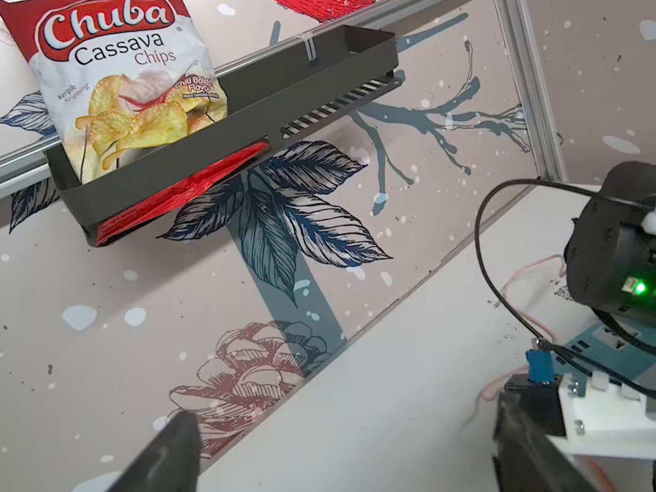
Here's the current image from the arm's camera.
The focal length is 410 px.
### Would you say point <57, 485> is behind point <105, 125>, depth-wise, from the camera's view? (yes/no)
yes

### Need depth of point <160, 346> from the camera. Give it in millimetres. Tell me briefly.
Close to 577 millimeters.

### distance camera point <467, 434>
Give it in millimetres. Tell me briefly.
About 455 millimeters.

